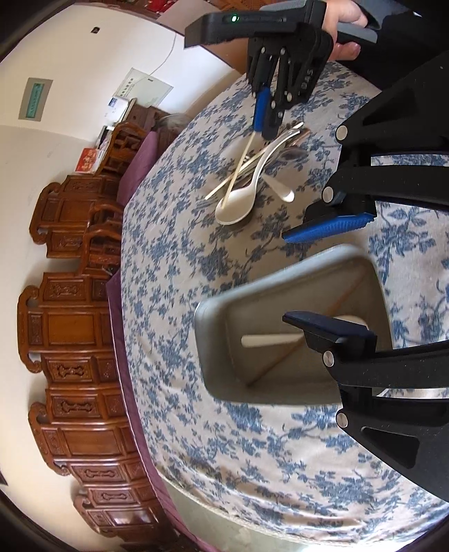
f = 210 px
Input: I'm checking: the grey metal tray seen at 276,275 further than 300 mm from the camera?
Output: No.
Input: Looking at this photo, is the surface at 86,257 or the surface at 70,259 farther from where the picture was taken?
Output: The surface at 70,259.
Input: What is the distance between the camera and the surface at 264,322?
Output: 251 mm.
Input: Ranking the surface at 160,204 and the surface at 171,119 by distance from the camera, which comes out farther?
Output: The surface at 171,119.
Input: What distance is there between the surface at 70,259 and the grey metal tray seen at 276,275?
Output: 1447 mm.
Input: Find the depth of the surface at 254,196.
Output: 266 mm.
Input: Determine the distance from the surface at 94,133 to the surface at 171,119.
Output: 798 mm.
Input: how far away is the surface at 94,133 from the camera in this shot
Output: 1335 mm.
